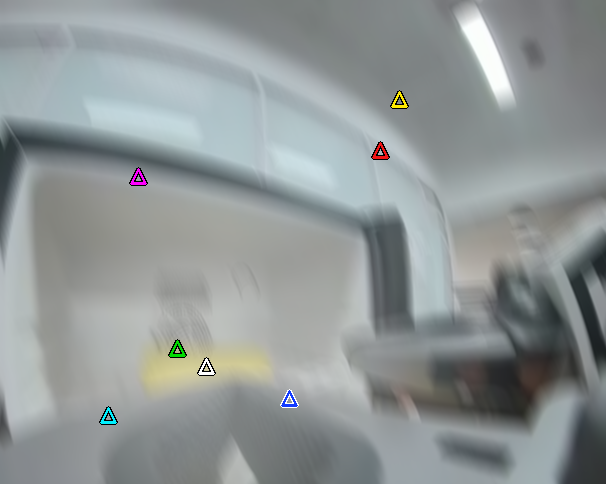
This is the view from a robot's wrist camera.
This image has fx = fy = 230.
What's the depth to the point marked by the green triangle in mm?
181mm

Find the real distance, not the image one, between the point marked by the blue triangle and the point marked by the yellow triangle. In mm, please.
3200mm

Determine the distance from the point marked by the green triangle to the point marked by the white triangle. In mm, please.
35mm

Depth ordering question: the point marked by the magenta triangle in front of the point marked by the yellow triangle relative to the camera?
yep

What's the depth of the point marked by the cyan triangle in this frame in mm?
35mm

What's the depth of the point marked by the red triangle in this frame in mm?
2129mm

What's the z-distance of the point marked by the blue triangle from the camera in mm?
64mm

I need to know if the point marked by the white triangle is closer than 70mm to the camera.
nope

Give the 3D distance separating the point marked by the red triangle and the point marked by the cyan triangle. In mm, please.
2404mm

